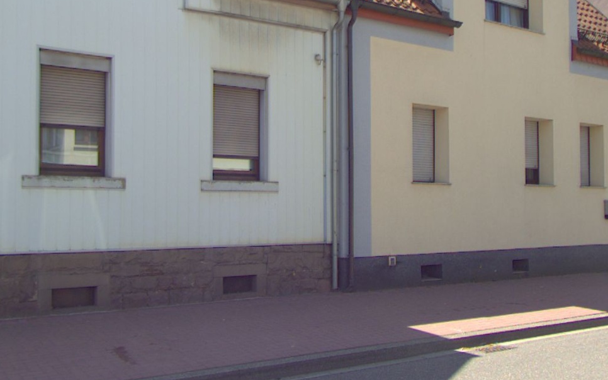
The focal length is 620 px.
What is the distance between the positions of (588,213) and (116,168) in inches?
418

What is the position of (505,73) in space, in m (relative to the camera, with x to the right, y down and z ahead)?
(3.94, -2.21, 12.60)

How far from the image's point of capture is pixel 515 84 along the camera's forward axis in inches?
501

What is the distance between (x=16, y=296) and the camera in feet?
24.0

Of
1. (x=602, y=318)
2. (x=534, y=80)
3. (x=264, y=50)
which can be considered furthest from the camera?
(x=534, y=80)

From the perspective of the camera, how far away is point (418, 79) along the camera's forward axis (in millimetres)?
11184

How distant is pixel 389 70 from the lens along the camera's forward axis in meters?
10.8

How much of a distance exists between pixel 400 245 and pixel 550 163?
4.51 m

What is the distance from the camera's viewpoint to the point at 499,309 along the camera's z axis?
8.50 metres

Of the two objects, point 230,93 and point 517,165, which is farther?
point 517,165

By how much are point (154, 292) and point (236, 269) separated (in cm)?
130

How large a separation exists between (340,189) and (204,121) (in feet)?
8.39

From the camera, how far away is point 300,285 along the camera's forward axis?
9.80 m

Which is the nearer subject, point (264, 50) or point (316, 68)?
point (264, 50)

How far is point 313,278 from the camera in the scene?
32.6 feet

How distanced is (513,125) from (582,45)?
267 centimetres

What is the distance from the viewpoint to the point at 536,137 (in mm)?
13545

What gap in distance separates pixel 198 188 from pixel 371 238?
3.21m

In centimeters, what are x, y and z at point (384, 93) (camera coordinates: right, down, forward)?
(134, -158, 1067)

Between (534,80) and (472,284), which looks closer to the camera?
(472,284)

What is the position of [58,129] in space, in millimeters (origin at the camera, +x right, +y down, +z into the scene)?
(-3240, -759, 7897)

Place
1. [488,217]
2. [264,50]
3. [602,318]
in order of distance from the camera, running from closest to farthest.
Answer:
[602,318] → [264,50] → [488,217]

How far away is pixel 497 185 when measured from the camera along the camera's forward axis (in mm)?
12388
